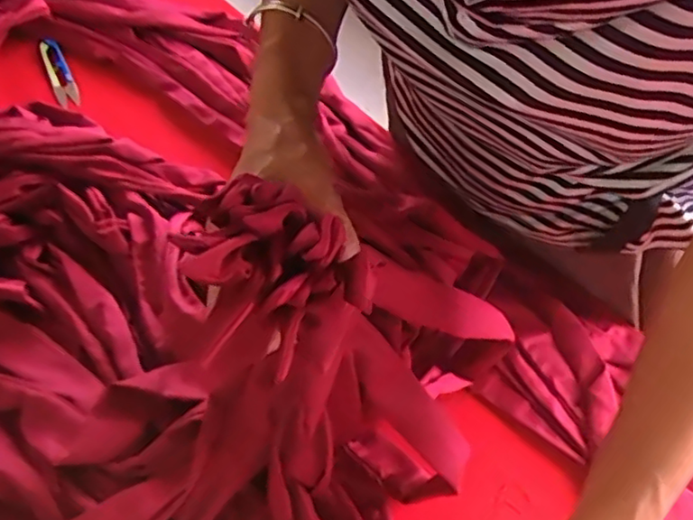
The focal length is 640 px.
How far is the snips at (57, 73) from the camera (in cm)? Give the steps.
Opposite edges: (45, 38), (75, 105)
Physical size ≈ 7.9 cm
Size in the image = √((75 − 45)² + (105 − 38)²) = 73 px
Depth = focal length × physical size / size in the image = 640 × 7.9 / 73 = 69.3 cm
